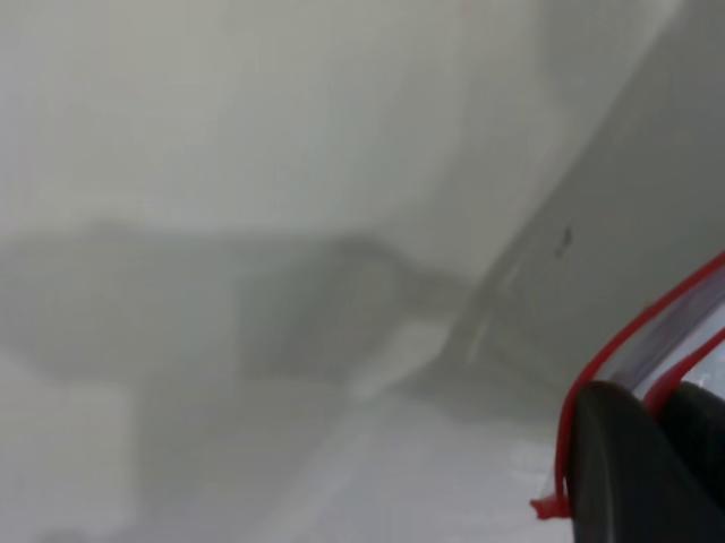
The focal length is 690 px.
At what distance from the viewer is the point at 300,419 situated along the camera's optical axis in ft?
0.516

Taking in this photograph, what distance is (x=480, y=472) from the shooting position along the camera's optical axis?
0.563ft

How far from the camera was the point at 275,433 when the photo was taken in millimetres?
156

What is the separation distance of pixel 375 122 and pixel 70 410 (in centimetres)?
9.1

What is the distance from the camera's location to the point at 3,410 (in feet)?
0.469

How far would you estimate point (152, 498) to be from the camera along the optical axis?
6.05 inches

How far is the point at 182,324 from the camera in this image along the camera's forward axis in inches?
5.95

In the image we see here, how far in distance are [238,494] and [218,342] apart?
34 millimetres

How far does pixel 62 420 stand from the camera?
0.146 meters

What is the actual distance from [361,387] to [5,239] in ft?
0.271

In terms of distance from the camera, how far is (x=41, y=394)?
0.145m

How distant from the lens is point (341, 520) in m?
0.164

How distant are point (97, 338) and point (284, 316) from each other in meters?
0.039

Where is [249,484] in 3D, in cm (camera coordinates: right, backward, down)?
(-2.7, -15.4, 4.6)

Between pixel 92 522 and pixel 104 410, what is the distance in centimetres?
2.4

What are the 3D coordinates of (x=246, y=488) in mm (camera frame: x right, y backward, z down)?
(-27, -154, 46)

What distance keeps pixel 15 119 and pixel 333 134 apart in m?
0.065

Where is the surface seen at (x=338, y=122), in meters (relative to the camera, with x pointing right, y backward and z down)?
(-0.007, -0.157, -0.036)
